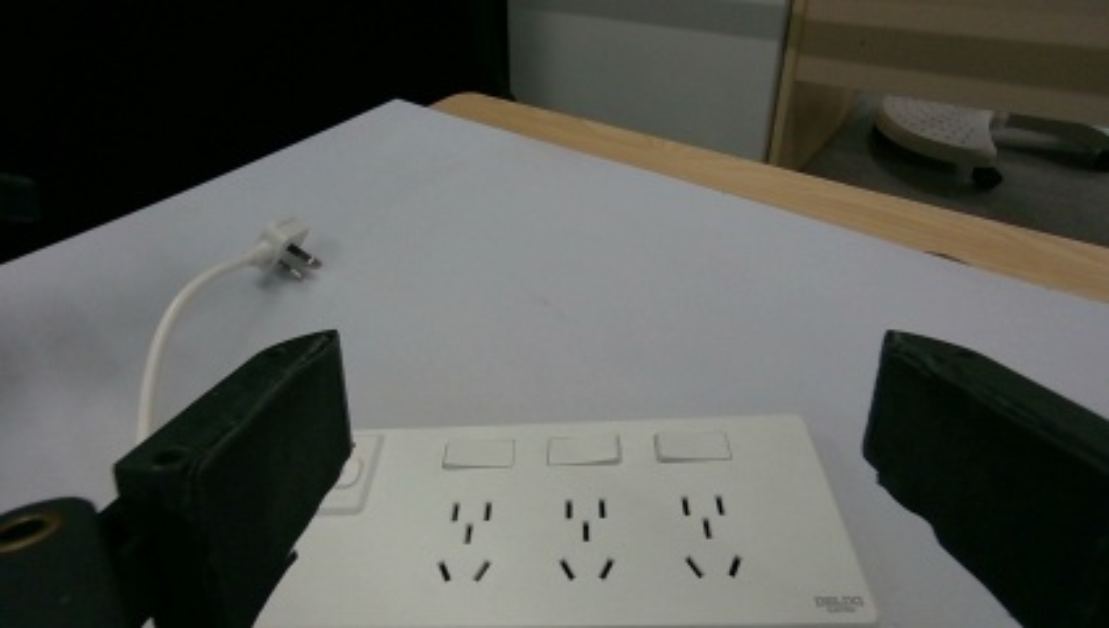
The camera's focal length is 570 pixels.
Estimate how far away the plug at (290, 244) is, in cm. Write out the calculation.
True size ~ 3.2 cm
Opposite edges: (285, 267), (297, 221)
Size in the image = sqrt((297 - 285)**2 + (267 - 221)**2) = 48 px
Depth = focal length * true size / size in the image = 570 * 3.2 / 48 = 38.0 cm
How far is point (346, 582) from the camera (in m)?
0.201
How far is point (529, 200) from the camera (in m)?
0.443
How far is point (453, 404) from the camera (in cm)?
29.2
